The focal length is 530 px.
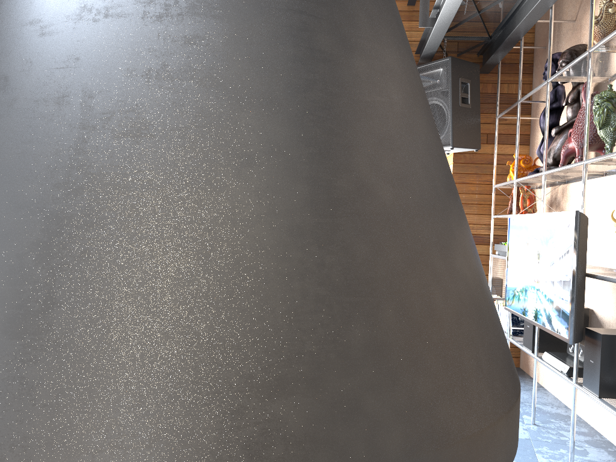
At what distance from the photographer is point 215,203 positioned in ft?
1.89

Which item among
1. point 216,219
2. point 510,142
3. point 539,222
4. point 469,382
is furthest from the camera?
point 510,142

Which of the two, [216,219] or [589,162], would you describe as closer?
[216,219]

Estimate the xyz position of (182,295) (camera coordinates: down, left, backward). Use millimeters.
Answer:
(66, 127, -538)

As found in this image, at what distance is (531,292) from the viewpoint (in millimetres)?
3095

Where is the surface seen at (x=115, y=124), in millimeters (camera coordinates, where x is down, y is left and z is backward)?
(-118, 215, -594)

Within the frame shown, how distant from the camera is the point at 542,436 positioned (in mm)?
3117

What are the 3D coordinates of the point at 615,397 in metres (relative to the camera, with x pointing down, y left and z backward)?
(0.78, -1.44, -2.50)

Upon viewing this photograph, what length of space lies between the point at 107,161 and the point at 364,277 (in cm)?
31

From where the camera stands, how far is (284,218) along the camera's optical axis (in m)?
0.59

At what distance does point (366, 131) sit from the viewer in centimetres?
69

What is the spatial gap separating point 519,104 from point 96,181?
12.5 feet

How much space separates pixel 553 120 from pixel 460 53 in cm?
134

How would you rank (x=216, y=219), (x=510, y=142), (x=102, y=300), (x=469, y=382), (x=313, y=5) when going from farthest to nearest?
(x=510, y=142)
(x=313, y=5)
(x=469, y=382)
(x=216, y=219)
(x=102, y=300)

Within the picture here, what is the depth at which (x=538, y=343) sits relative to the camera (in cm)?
330

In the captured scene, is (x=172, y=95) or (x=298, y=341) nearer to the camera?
(x=298, y=341)

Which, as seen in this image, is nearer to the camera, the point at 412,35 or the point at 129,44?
the point at 129,44

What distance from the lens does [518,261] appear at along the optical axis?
3.36 metres

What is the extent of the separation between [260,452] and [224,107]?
0.37 metres

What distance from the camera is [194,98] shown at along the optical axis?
61 centimetres

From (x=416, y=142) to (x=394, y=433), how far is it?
40cm

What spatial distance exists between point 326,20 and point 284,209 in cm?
29

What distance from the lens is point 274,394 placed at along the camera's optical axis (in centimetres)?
53
